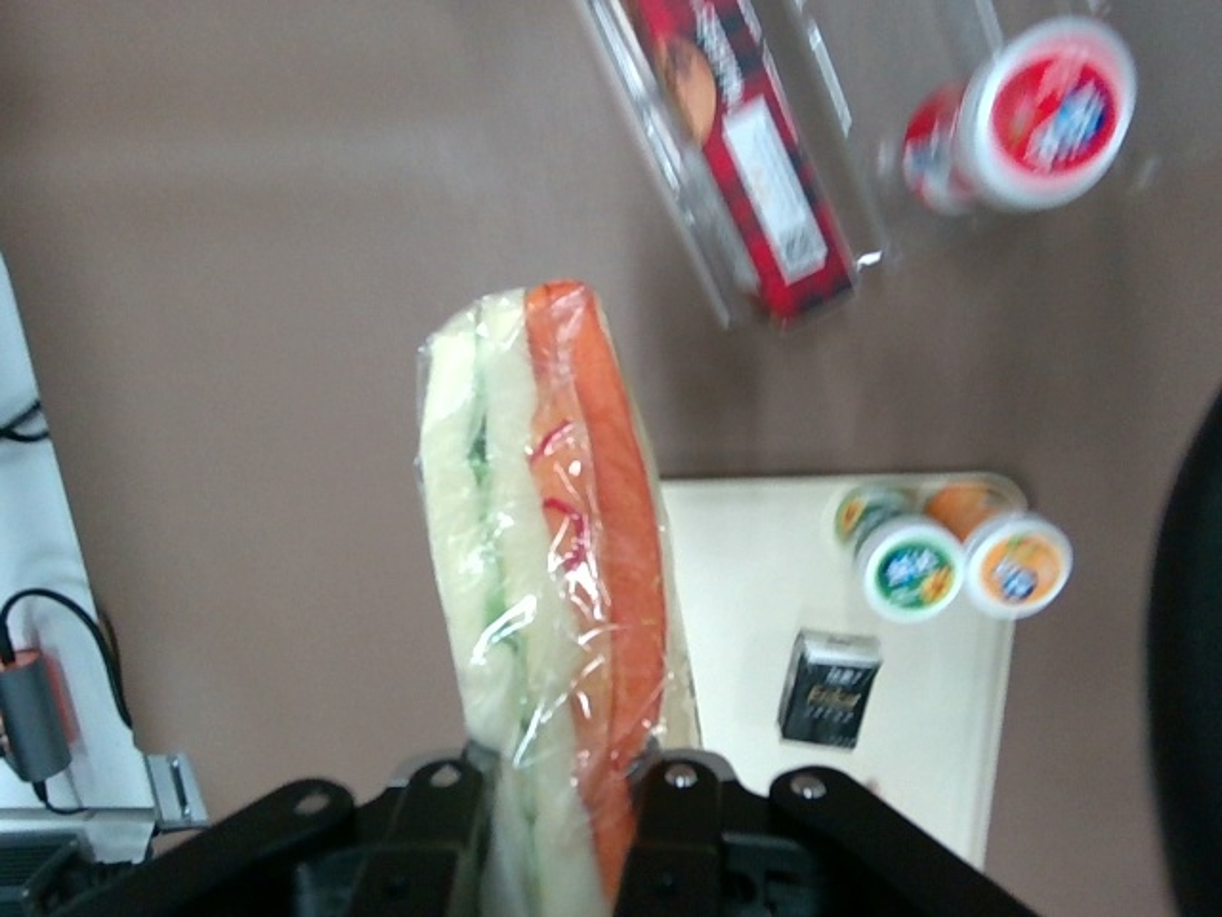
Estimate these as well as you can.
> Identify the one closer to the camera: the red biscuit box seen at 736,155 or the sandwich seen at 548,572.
The sandwich is the nearer one.
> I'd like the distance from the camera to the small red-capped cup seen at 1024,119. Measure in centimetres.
Roughly 26 cm from the viewpoint.
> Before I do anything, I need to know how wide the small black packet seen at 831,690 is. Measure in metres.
About 0.06 m, judging by the image.
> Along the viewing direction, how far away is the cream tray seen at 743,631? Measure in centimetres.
Looks like 51 cm.
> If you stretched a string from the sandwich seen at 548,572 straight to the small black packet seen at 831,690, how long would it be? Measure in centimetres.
Around 40 cm.
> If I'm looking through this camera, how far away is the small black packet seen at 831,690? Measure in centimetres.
49 cm or so.
